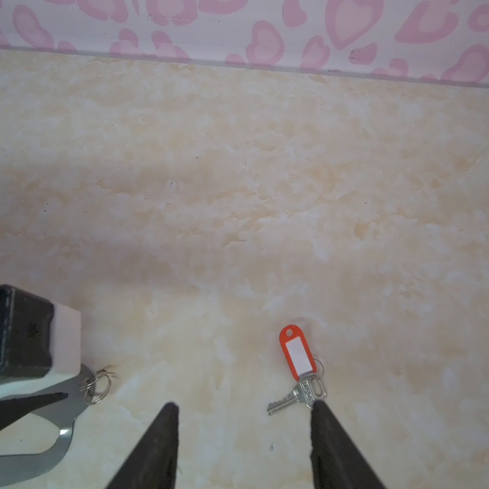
How far forward along the approach axis does the red-orange tagged key near (298, 365) sit relative to the gripper's fingertips in metres?
Answer:
0.119 m
Which way to the red-orange tagged key near (298, 365) from the tool tip, left or right?
Answer:
right
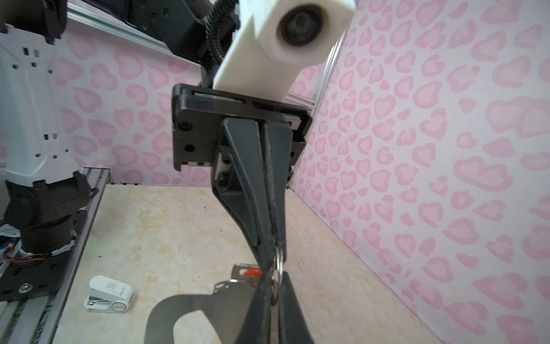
How far forward along the approach axis does the red-orange-tagged key near (251, 271) sit relative to the gripper's fingertips in metres?
Answer:
0.025 m
Which way to the red-orange-tagged key near (251, 271) from the tool tip, left or right?
Answer:
left
